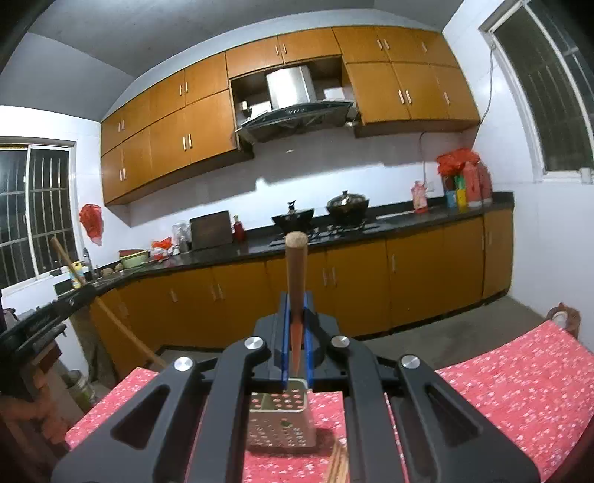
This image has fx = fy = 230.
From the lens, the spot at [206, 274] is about 4.8 feet away.
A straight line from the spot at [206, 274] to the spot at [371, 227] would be 3.7 feet long.
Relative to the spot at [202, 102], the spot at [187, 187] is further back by 1.7 feet.
